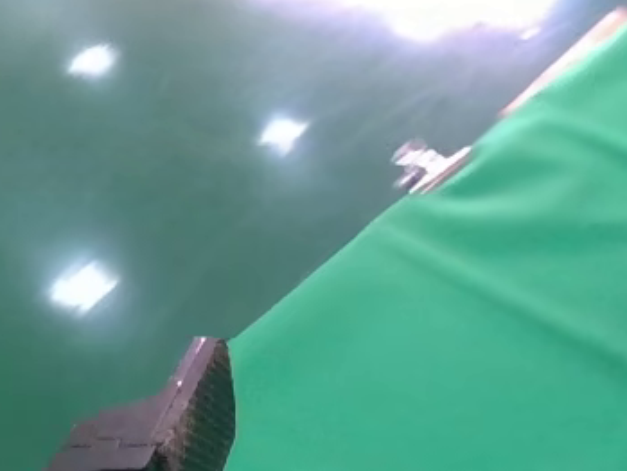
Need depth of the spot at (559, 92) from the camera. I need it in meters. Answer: 0.78
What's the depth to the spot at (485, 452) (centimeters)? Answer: 49
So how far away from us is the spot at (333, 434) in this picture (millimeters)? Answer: 507
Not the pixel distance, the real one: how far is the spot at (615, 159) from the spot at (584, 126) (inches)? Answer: 2
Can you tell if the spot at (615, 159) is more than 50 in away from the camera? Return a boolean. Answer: false
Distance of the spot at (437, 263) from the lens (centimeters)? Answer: 62
